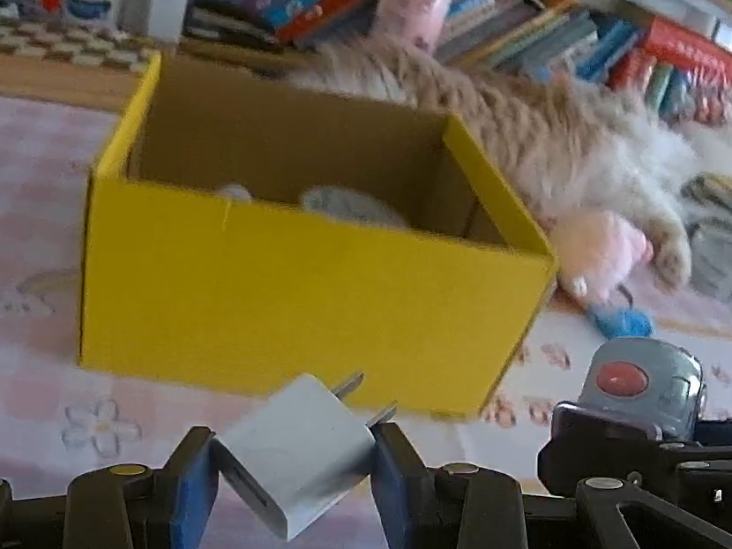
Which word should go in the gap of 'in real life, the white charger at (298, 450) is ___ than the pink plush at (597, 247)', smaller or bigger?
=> smaller
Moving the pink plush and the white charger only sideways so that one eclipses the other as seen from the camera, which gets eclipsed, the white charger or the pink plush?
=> the pink plush
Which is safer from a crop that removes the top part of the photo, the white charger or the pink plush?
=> the white charger
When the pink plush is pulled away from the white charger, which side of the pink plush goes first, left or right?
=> right
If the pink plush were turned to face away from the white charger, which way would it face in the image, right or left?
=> right
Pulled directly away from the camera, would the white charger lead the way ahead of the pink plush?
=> no
